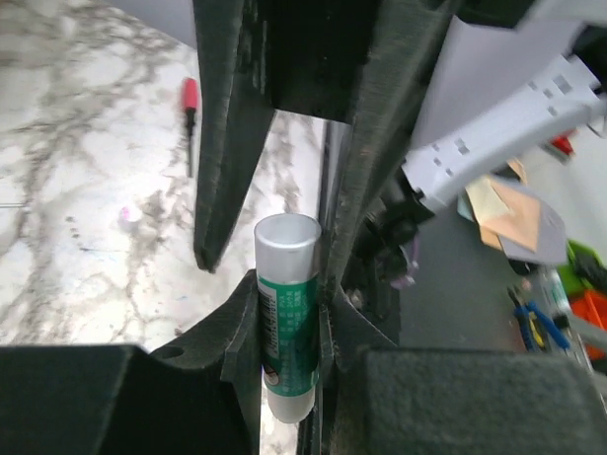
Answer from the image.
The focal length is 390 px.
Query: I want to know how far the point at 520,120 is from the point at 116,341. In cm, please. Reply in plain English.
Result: Best guess: 44.1 cm.
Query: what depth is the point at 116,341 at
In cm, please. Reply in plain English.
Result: It's about 34.9 cm away.
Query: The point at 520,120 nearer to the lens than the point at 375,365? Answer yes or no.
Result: no
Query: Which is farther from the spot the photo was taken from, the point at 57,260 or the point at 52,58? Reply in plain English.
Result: The point at 52,58 is the farther one.
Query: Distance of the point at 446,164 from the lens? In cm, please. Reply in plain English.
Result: Somewhere near 41.8 cm.
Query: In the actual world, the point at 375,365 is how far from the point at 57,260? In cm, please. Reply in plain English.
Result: Approximately 40.3 cm.
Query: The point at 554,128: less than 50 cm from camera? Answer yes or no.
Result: yes
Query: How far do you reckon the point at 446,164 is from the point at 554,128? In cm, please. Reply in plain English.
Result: Just about 10.5 cm.
